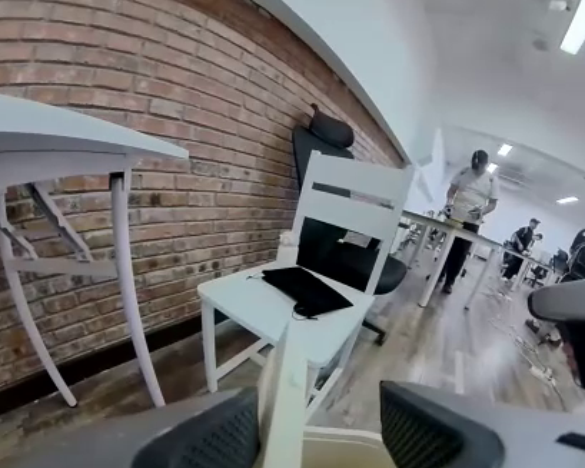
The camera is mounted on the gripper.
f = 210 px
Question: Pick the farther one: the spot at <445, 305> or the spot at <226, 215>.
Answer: the spot at <445, 305>

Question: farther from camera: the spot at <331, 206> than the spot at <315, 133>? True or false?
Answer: false

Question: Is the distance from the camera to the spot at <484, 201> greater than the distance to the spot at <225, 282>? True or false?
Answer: true

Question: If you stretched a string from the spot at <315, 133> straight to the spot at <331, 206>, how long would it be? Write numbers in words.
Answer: five hundred nineteen millimetres

